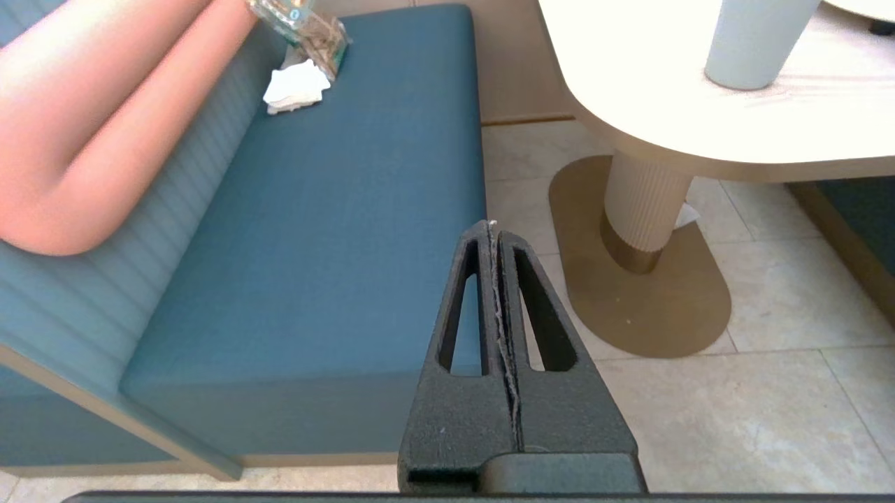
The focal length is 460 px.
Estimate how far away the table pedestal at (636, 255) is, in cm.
132.2
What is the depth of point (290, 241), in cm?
75.0
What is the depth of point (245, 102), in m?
1.000
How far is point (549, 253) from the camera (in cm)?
129.7
